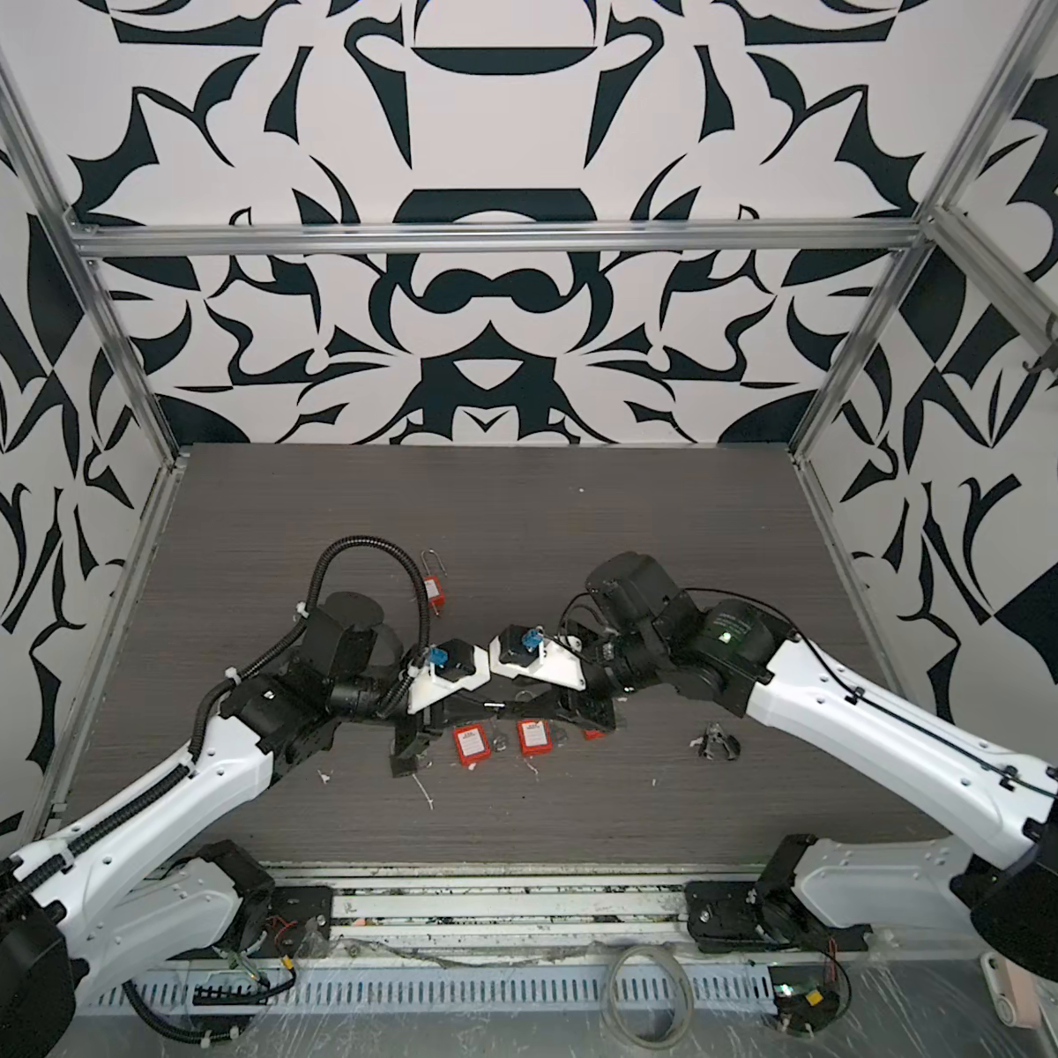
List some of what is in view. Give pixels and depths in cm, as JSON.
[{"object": "bunch of keys", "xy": [713, 737], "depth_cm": 88.5}, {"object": "green lit circuit board", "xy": [805, 995], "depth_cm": 71.7}, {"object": "pink white device", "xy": [1012, 989], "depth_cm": 68.7}, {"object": "white perforated cable duct", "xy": [656, 986], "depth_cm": 72.0}, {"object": "coiled clear cable", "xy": [608, 988], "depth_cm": 70.6}]
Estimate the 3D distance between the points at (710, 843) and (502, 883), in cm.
26.1
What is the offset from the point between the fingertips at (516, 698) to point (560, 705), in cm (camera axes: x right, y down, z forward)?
3.5, -1.6, -8.3
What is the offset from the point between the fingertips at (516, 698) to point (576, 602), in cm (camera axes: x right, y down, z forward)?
5.0, -11.5, -8.6
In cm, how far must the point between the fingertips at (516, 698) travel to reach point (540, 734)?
18.2
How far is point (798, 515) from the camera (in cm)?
118.1
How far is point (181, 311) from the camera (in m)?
1.064
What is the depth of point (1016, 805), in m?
0.419
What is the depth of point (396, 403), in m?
1.223
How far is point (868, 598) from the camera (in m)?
1.102
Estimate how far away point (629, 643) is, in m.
0.618
